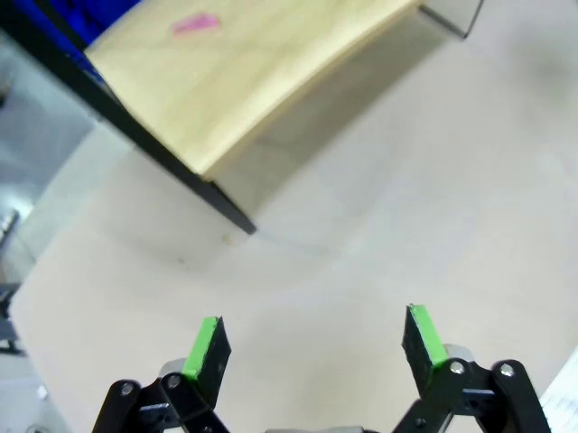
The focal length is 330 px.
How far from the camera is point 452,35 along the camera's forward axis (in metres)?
0.374

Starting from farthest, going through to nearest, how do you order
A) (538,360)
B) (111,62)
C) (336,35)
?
1. (538,360)
2. (111,62)
3. (336,35)

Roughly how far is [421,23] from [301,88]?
32.2 cm

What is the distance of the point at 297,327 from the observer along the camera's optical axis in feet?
1.068

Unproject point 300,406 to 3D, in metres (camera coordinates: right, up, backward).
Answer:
(0.009, -0.193, -0.308)

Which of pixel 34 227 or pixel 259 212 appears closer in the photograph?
pixel 259 212

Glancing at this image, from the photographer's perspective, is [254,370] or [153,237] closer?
[254,370]

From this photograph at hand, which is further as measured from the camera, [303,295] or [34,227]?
[34,227]

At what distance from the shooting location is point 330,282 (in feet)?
1.086

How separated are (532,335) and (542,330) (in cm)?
1.6

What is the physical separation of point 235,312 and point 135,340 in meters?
0.133

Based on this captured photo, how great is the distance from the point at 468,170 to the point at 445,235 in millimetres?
84

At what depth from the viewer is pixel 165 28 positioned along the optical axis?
22.7 centimetres

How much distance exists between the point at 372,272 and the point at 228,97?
0.221 metres

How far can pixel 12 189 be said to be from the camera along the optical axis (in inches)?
61.46

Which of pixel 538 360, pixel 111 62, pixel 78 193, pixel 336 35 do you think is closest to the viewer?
pixel 336 35

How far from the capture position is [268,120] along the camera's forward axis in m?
0.204

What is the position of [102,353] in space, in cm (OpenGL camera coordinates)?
(-23.8, -16.5, -34.3)

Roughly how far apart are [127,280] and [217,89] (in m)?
0.265

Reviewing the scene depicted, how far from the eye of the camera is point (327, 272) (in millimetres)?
333

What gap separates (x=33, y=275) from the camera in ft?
1.245

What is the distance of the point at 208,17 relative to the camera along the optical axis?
0.222 m

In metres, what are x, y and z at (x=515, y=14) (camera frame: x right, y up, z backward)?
(0.371, 0.345, -0.372)
